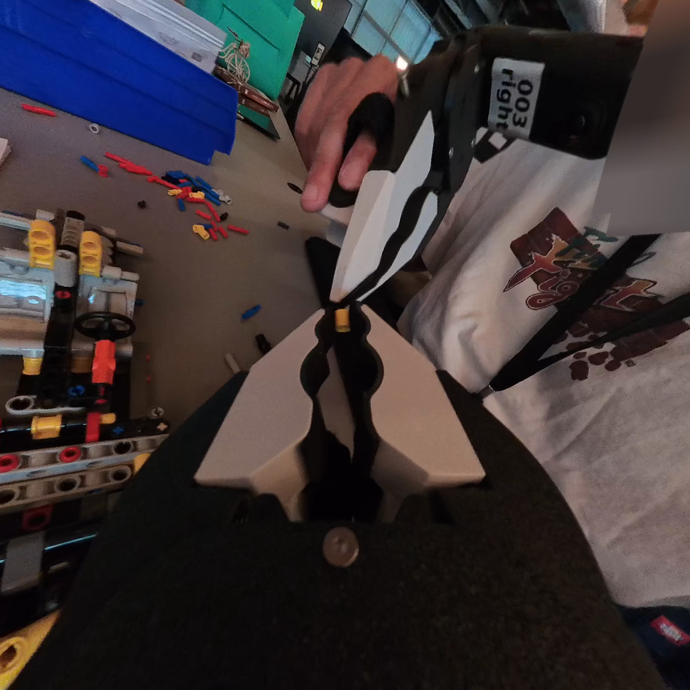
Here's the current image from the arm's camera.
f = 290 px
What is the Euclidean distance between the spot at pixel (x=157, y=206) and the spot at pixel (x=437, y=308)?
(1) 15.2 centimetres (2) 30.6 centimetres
(2) 30.6 centimetres
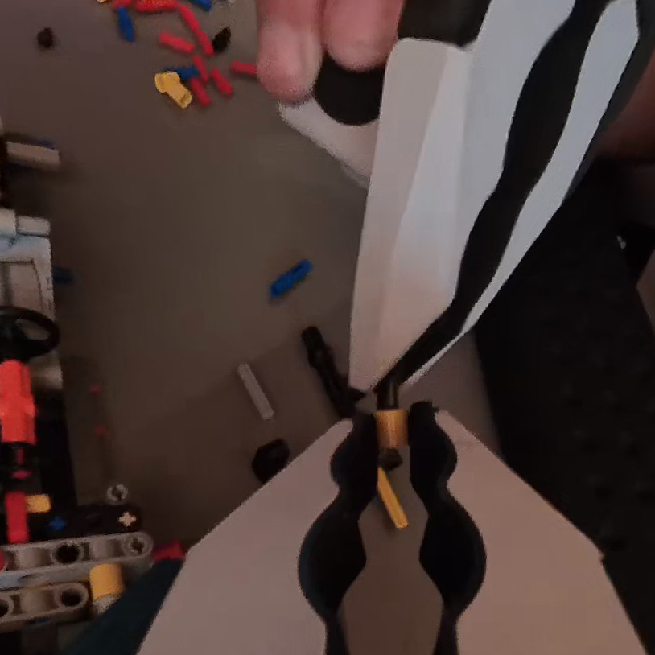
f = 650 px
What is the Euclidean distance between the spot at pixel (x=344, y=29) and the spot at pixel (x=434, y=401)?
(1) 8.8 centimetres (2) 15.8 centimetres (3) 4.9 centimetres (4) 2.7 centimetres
(2) 15.8 centimetres
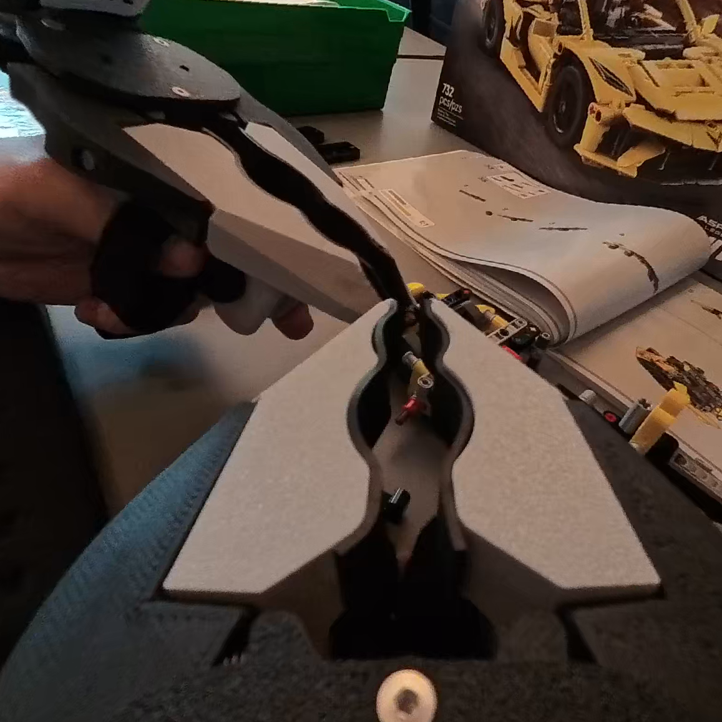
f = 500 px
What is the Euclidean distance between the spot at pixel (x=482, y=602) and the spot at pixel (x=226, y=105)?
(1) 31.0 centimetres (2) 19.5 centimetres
(2) 19.5 centimetres
